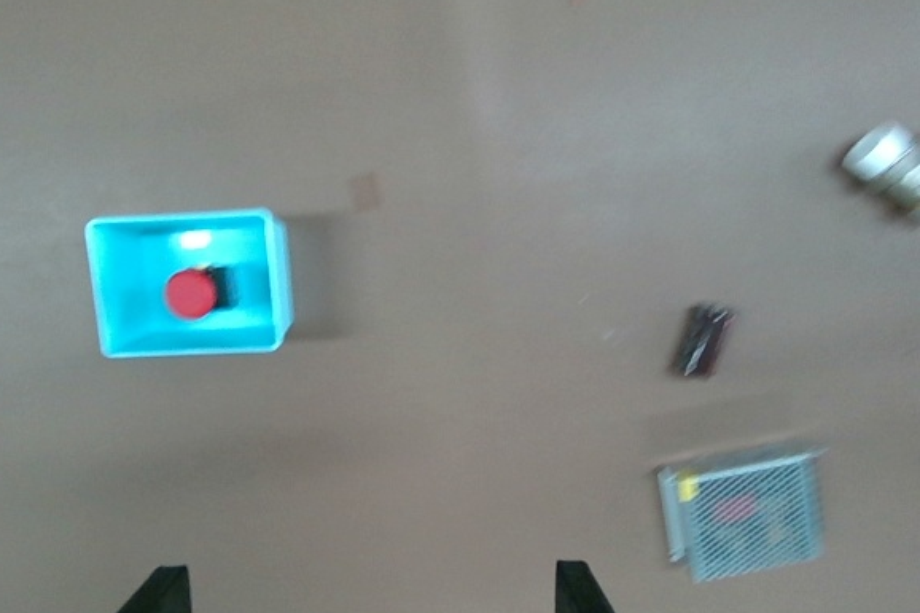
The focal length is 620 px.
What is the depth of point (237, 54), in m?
0.515
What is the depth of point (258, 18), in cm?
51.0
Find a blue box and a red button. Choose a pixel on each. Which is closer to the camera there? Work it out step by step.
Blue box: pixel (136, 250), depth ≈ 54.2 cm
Red button: pixel (190, 290), depth ≈ 47.3 cm
Comparison: 47.3 < 54.2
Answer: red button
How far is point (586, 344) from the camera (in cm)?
55.0
